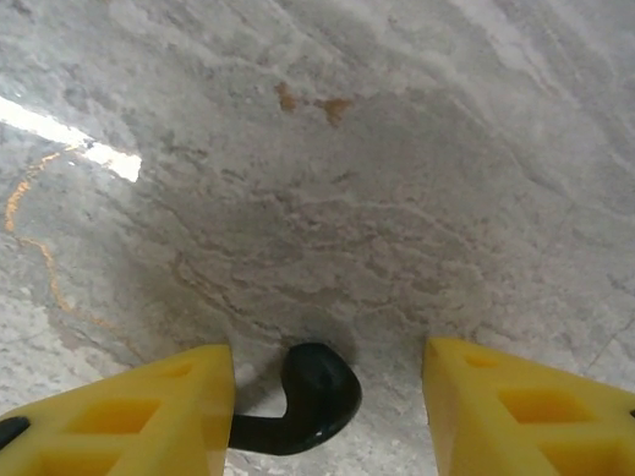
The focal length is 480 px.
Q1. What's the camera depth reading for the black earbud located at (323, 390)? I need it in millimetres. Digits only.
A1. 88

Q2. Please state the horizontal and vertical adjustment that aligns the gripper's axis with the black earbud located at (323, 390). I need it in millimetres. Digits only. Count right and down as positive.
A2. -1, +1

